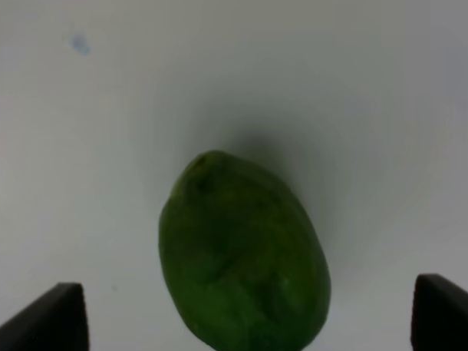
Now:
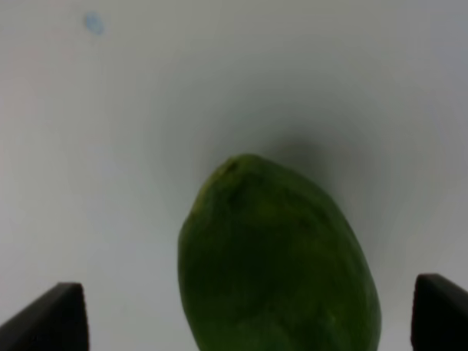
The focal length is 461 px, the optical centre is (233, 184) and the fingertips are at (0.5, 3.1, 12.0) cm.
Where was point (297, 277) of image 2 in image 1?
[254, 247]
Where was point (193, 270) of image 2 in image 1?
[170, 245]
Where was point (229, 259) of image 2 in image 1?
[199, 233]
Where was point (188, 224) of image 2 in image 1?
[166, 209]
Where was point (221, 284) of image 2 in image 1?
[192, 254]
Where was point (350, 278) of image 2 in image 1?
[298, 248]
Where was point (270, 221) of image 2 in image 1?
[231, 202]
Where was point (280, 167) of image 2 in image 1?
[240, 160]
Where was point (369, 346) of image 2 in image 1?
[318, 303]
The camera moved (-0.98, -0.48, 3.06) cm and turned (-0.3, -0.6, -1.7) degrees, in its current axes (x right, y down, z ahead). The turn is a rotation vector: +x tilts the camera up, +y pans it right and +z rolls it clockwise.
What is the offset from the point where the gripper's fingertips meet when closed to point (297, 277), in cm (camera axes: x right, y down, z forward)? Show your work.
Match in image 1: (254, 247)
Lens distortion: small
Corrected for the turn = (254, 247) rotated by (0.3, 0.6, 1.7) degrees = (257, 245)
Disparity in x = 257 − 297 = -40 px
Pixels from centre = 257 − 233 = 24 px
Depth = (focal length × move right − pixels from centre × move ahead) / disparity = (461 × (-0.98) − 24 × 3.06) / (-40) = (-451.78 − 73.44) / (-40) = -525.22 / (-40) = 13.1 cm
Right of the camera = (x − centre x) × depth / focal length = (297 − 233) × 13.1 / 461 = 1.8 cm
Down from the camera = (y − centre y) × depth / focal length = (277 − 184) × 13.1 / 461 = 2.6 cm
From the fingertips = (right, down, depth) − fingertips = (1.8, 2.6, 13.1) − (0.5, 3.1, 12.0) = (1.3, -0.5, 1.1) cm
Is that point where the fingertips would close? maybe
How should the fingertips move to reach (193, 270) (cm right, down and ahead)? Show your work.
Match in image 1: (170, 245)
Lens distortion: small
Corrected for the turn = (170, 245) rotated by (0.3, 0.6, 1.7) degrees = (173, 241)
Disparity in y = 241 − 270 = -29 px
Pixels from centre = 241 − 184 = 57 px
Depth = (focal length × move down − pixels from centre × move ahead) / disparity = (461 × (-0.48) − 57 × 3.06) / (-29) = (-221.28 − 174.42) / (-29) = -395.7 / (-29) = 13.6 cm
Right of the camera = (x − centre x) × depth / focal length = (193 − 233) × 13.6 / 461 = -1.2 cm
Down from the camera = (y − centre y) × depth / focal length = (270 − 184) × 13.6 / 461 = 2.5 cm
From the fingertips = (right, down, depth) − fingertips = (-1.2, 2.5, 13.6) − (0.5, 3.1, 12.0) = (-1.7, -0.6, 1.6) cm
Is that point where the fingertips would close? no
